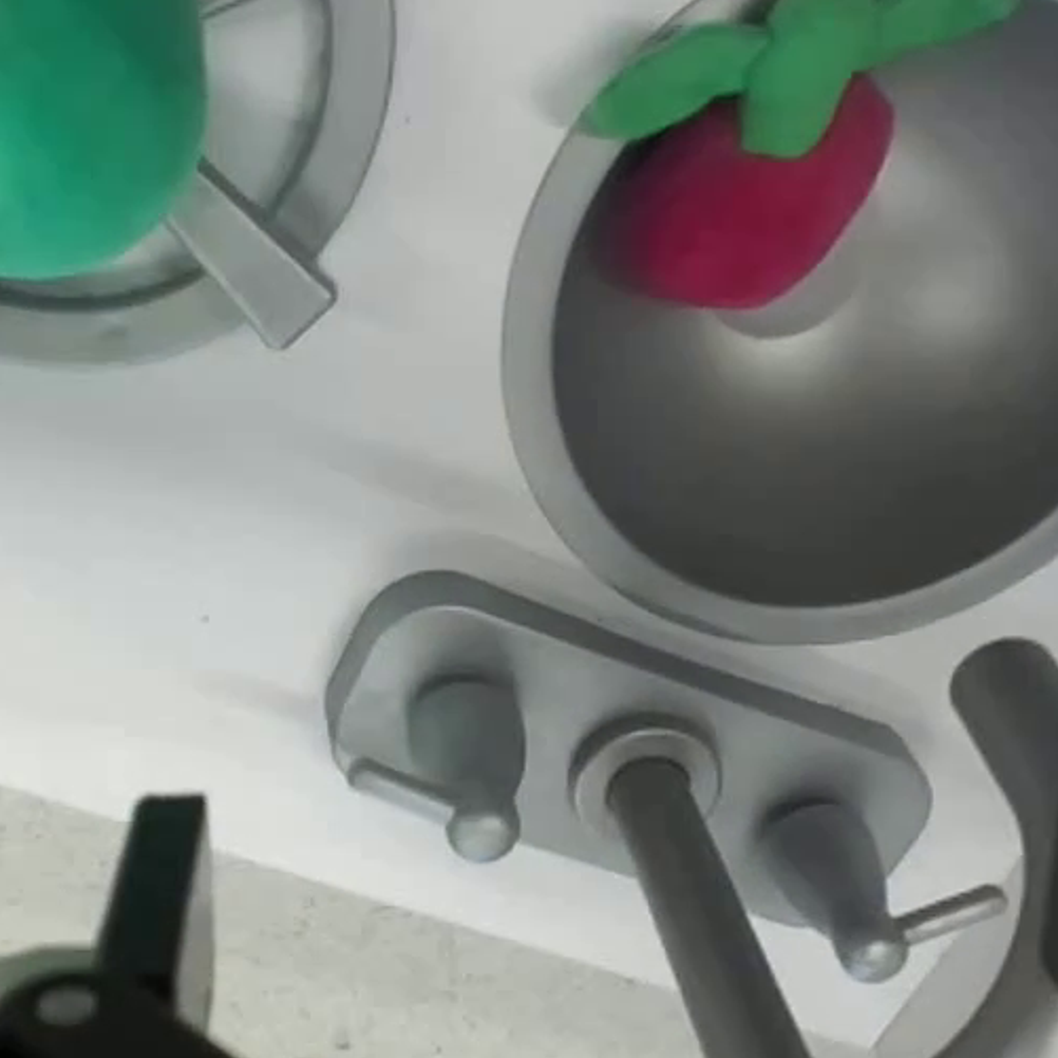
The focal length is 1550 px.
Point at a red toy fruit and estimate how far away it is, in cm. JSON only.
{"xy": [731, 218], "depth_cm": 34.3}
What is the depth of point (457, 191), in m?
0.342
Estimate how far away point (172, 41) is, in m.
0.265
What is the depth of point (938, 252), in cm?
36.2
